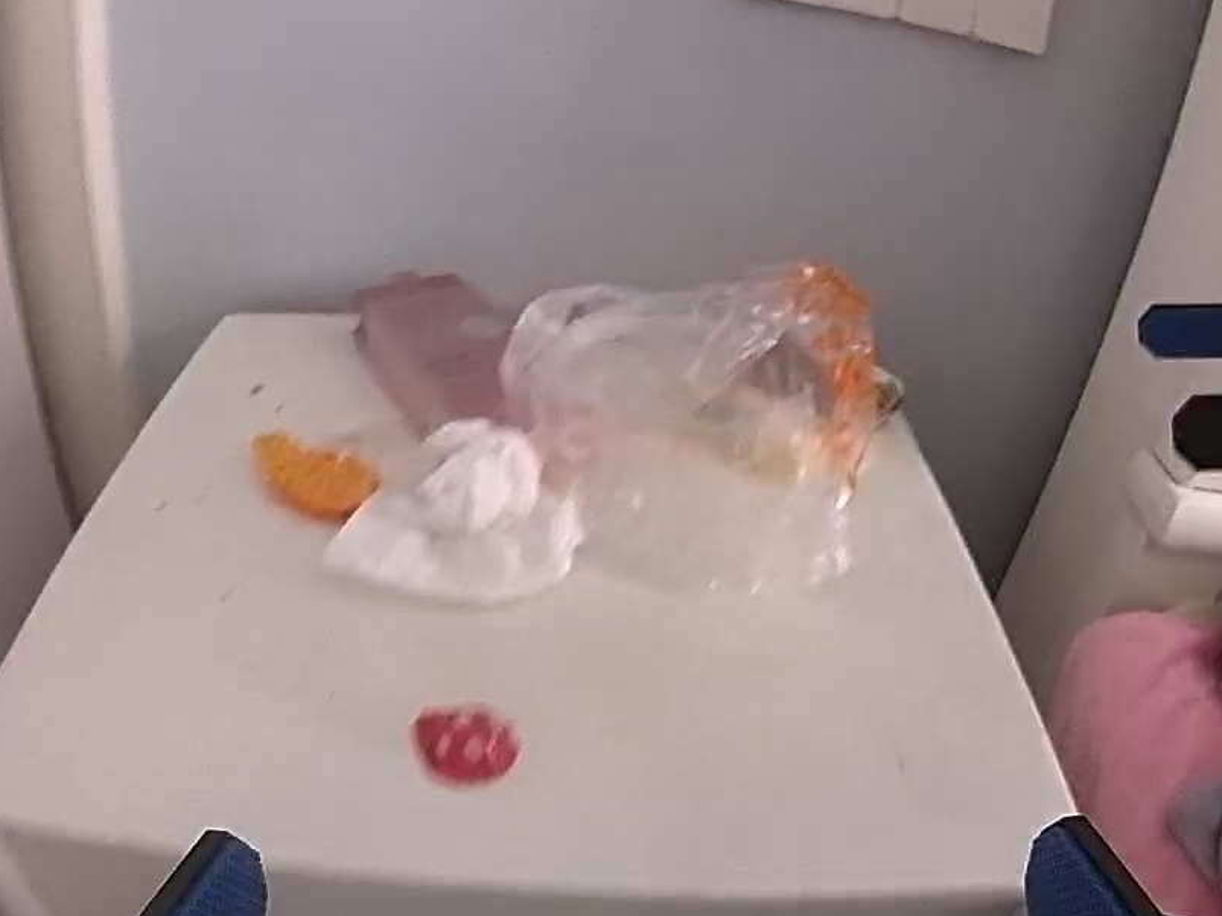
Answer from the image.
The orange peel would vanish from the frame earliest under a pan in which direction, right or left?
Right.
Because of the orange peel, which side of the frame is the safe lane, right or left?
Right.
